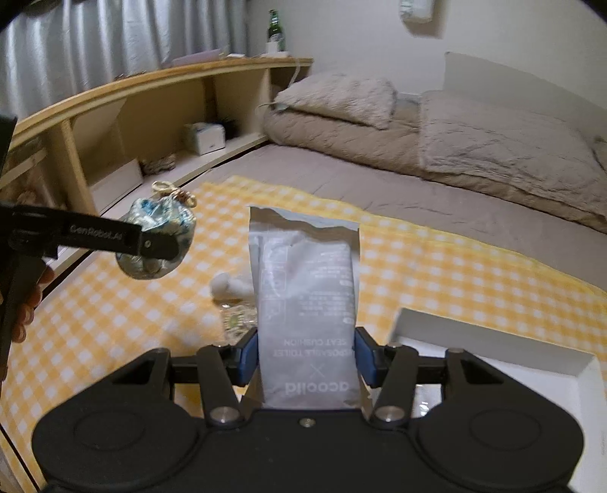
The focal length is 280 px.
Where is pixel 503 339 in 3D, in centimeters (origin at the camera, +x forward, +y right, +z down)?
(28.0, 23.8, 9.3)

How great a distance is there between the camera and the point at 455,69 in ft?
2.59

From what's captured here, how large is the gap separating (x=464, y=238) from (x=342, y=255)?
47.7 cm

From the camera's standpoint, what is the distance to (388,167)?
2.523 ft

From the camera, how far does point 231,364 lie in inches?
3.75

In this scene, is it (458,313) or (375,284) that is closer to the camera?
(458,313)

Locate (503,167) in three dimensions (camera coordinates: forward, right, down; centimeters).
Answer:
(63.4, 55.2, -27.6)

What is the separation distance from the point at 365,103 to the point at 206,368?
90.4 cm

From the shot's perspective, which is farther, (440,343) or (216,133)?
(216,133)

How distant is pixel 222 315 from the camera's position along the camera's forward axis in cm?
36.8

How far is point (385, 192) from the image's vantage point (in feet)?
2.20

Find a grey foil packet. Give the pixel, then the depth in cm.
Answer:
[305, 303], 12.7 cm

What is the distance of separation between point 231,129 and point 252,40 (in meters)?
0.58

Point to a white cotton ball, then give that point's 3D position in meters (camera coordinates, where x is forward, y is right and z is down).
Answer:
(223, 284), at (0.368, -0.117, 0.028)

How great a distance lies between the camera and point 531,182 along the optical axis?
60.6cm

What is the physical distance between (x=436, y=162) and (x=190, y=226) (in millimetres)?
718

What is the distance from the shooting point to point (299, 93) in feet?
2.65

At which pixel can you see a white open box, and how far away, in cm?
(493,338), 28.6 cm

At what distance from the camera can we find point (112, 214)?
0.52m

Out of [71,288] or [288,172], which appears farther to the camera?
[288,172]
